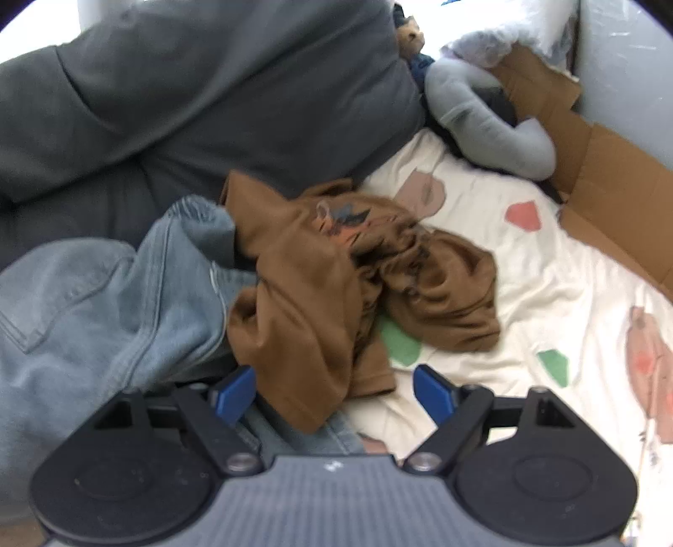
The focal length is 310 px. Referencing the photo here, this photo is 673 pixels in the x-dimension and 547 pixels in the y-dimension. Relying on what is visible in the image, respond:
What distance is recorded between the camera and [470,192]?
1.380 ft

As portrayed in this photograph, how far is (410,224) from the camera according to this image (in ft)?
0.974

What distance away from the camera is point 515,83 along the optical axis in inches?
18.08

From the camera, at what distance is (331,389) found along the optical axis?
0.232 metres

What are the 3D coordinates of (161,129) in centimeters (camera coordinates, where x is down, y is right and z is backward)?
(-18.5, -19.4, -27.0)

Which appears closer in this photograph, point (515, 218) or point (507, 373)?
point (507, 373)

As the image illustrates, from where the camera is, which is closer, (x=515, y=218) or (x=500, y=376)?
(x=500, y=376)

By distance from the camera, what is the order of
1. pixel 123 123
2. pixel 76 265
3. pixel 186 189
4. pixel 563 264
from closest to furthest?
1. pixel 76 265
2. pixel 123 123
3. pixel 186 189
4. pixel 563 264

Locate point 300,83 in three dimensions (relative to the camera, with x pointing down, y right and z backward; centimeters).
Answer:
(-27.5, -4.4, -33.3)

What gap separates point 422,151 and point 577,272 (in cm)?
32.4

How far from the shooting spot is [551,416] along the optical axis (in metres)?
0.080

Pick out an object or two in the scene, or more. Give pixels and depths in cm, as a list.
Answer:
- crumpled brown shirt [320,269]: 25.7 cm

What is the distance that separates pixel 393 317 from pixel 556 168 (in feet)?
1.876

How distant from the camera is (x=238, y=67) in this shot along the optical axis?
10.95 inches

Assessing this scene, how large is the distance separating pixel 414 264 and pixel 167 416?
0.259 meters

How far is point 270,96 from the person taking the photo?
1.057ft

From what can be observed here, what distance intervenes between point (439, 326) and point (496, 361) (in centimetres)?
8.2

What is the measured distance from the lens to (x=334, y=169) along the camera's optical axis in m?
0.424
